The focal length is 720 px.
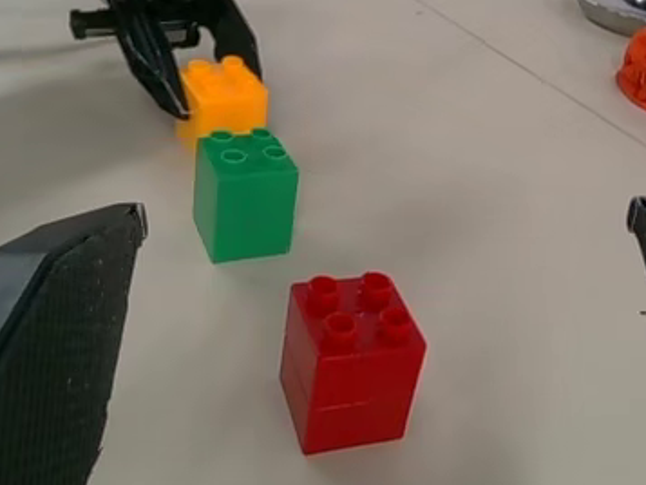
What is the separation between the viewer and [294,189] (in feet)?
0.89

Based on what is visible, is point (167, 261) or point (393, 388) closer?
point (393, 388)

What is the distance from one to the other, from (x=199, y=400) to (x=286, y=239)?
3.19 inches

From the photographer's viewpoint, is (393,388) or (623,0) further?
(623,0)

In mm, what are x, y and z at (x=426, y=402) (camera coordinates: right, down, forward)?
(33, 51, 232)

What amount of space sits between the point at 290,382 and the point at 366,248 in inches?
3.67

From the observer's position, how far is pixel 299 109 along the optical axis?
0.39 meters

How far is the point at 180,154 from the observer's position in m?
0.34

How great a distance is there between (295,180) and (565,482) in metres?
0.14

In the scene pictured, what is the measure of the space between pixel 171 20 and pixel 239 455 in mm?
239

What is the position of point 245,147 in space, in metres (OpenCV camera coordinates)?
(-0.030, -0.037, 0.275)

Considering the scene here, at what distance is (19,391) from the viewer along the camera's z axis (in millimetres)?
68

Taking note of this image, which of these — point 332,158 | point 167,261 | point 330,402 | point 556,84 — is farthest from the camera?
point 556,84

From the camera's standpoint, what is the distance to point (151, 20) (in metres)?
0.34

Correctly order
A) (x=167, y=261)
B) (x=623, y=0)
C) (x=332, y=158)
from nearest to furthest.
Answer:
(x=167, y=261) < (x=332, y=158) < (x=623, y=0)

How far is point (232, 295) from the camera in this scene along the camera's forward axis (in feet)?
0.87

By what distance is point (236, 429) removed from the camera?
8.49 inches

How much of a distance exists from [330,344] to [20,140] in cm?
21.1

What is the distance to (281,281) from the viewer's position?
275 mm

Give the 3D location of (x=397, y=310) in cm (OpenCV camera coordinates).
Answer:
(2.1, 1.9, 20.3)

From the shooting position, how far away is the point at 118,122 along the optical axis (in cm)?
35.5

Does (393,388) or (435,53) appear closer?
(393,388)
